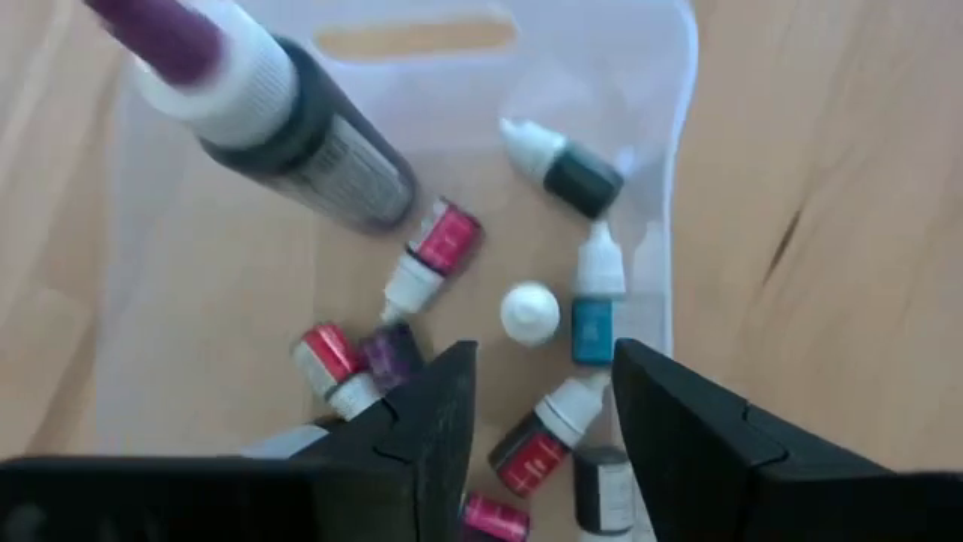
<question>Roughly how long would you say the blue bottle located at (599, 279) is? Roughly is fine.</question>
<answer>around 5 cm</answer>
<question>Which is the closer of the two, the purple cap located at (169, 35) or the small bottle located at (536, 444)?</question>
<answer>the purple cap</answer>
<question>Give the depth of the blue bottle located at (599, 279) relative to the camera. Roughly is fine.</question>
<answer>around 16 cm</answer>
